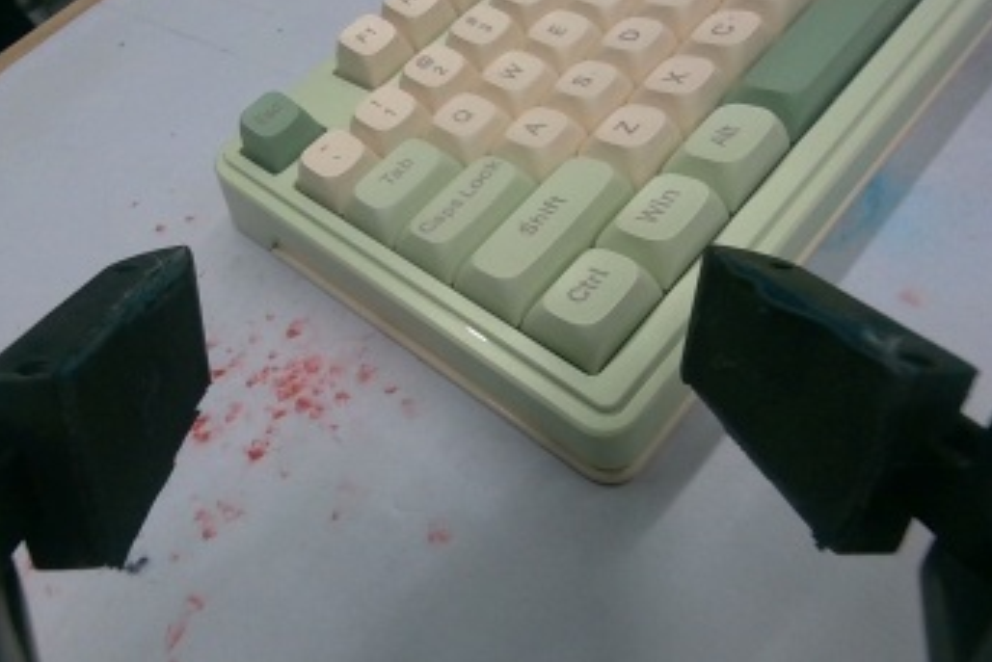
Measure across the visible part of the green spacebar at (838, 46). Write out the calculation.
Actual span ≈ 1.8 cm
Endpoints: (805, 15), (860, 66)
Apparent span = √((860 - 805)² + (66 - 15)²) = 75 px
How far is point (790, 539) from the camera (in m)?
0.111
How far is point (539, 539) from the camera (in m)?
0.124
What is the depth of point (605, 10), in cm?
16.5
